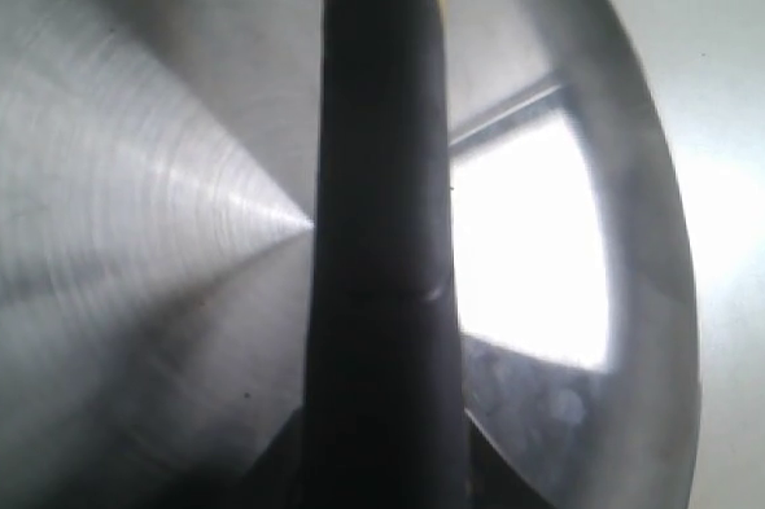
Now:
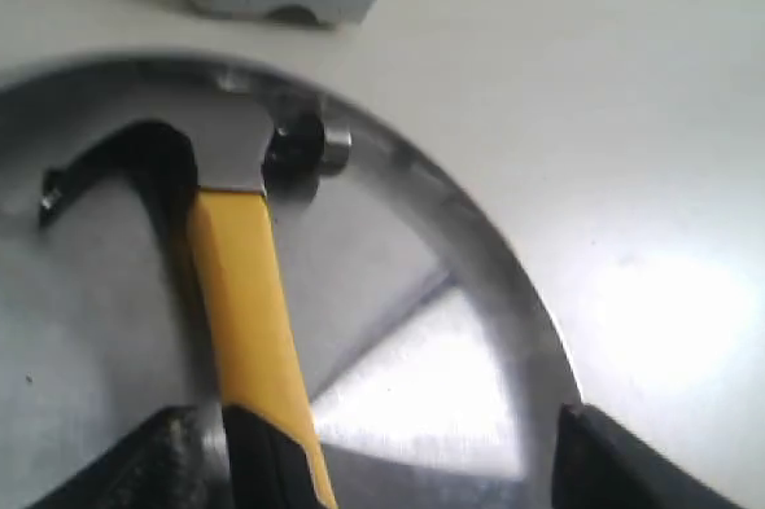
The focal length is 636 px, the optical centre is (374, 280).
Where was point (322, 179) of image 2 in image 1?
out of view
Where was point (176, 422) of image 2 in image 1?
on the gripper
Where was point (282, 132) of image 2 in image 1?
out of view
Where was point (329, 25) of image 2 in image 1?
out of view
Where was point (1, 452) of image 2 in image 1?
out of view
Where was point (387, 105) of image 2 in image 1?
out of view
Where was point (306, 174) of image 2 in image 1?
out of view
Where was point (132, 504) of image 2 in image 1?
on the gripper
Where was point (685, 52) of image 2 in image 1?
out of view
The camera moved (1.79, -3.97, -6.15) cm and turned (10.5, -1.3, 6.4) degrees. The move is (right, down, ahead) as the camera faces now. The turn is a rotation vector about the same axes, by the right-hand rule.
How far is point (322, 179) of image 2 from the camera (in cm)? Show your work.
Match in image 1: out of view, so can't triangulate
Estimated depth ≈ 25.5 cm
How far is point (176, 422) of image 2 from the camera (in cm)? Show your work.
Match in image 1: it moves with the camera, so can't triangulate
Estimated depth ≈ 10.4 cm
